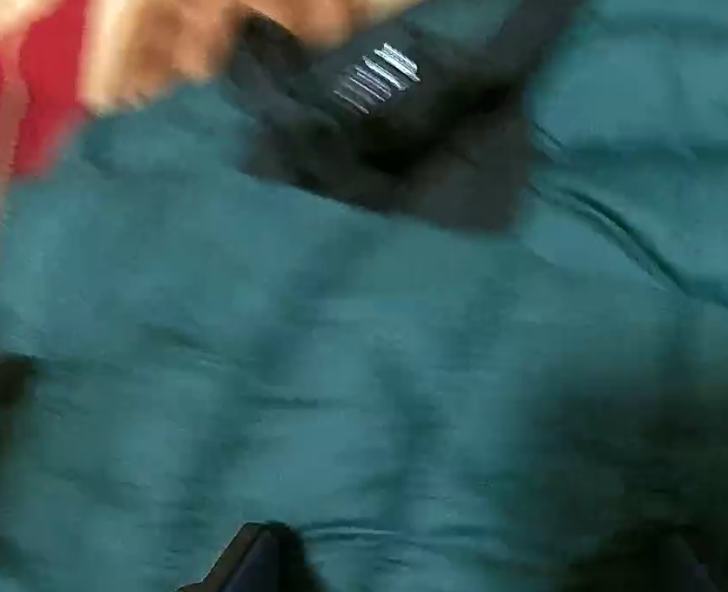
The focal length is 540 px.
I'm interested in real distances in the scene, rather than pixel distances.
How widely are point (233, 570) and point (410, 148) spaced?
14.5 cm

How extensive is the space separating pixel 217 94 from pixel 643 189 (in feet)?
0.65

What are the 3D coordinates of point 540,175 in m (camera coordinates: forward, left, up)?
(0.160, -0.054, 0.039)

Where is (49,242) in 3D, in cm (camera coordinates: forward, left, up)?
(21.6, 14.5, 3.0)

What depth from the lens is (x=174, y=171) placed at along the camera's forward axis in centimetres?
23.4

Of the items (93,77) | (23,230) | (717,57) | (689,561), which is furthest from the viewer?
(93,77)

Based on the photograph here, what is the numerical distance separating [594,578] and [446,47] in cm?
18.3

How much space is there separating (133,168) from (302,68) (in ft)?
0.33

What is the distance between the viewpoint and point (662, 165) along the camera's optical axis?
0.14 meters

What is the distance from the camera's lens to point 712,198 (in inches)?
5.27

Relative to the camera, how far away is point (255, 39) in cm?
23.9

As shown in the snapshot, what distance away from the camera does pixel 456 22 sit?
19.1 centimetres

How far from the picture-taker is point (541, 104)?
0.540ft

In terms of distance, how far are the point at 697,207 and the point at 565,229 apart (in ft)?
0.14

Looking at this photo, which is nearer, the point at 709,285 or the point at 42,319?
the point at 709,285

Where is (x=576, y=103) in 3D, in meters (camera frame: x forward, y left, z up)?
(0.159, -0.066, 0.066)

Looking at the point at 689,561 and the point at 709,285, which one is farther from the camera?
the point at 709,285

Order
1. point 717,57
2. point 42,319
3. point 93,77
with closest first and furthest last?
point 717,57, point 42,319, point 93,77

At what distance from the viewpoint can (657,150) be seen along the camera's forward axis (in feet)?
0.48

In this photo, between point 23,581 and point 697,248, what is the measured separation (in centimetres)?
25.4

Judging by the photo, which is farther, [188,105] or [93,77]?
[93,77]

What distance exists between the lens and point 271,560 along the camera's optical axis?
0.10 meters

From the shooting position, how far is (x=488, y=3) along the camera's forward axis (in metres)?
0.18
